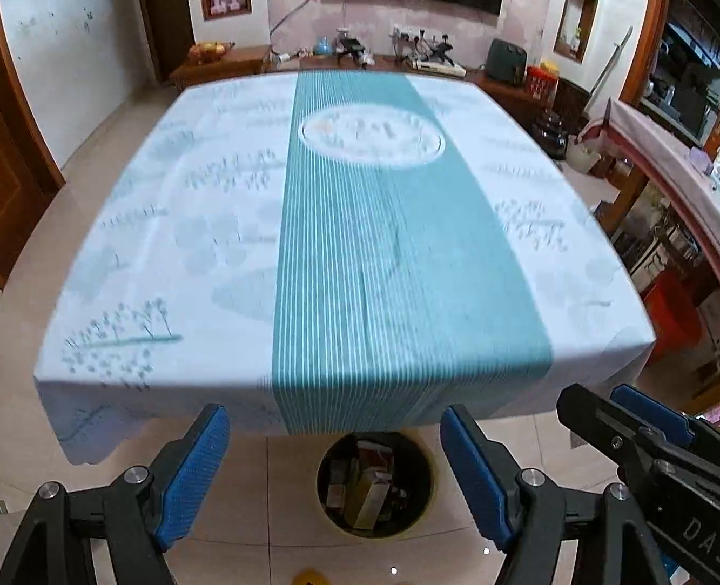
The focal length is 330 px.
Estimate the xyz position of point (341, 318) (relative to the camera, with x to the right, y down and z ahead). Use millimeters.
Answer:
(-14, 19, 246)

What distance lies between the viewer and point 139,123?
1.84 m

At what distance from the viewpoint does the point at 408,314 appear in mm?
253

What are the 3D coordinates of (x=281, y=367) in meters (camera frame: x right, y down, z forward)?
(-0.054, 0.051, 0.219)

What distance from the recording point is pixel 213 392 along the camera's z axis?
212 mm

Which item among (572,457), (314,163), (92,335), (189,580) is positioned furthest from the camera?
(572,457)

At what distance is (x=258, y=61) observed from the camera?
1.28 metres

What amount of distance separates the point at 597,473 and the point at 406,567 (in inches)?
26.70

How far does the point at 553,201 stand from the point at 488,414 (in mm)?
280

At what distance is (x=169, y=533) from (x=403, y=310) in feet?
0.72

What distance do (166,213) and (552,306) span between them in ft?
1.30

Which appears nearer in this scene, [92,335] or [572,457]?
[92,335]

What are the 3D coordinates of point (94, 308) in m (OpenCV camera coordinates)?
(-0.240, 0.008, 0.231)

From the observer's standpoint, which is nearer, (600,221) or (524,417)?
(524,417)

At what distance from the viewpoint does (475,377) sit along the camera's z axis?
0.23 meters

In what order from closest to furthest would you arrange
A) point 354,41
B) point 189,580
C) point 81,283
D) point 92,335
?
1. point 92,335
2. point 81,283
3. point 189,580
4. point 354,41

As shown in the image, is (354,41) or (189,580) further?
(354,41)

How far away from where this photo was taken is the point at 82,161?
1.58 metres

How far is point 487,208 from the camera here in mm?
342

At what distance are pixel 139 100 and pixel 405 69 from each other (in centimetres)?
235.9

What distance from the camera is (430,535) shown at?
2.115ft

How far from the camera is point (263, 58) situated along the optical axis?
1.31 m

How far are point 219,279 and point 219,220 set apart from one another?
7.6cm
